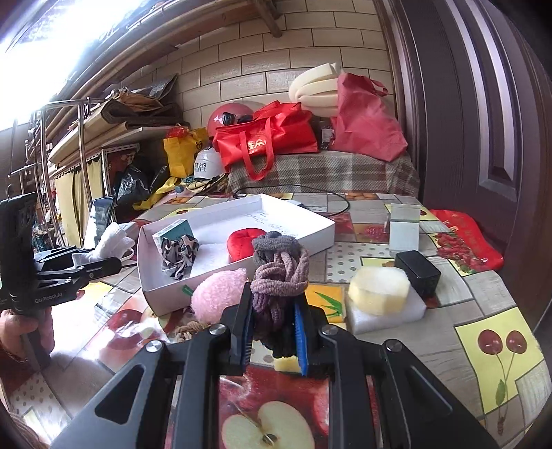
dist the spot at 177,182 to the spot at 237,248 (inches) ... 35.5
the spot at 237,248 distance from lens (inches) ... 11.1
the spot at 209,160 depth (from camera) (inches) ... 36.6
